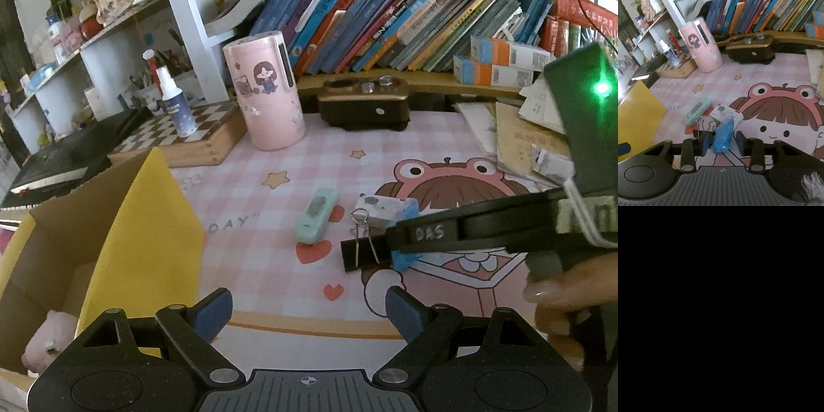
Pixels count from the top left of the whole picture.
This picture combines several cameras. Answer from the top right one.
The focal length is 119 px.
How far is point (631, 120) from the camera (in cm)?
20.8
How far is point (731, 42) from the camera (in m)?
0.309
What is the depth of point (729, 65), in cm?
34.0
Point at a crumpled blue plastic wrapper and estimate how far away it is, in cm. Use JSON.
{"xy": [723, 138], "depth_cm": 16.0}
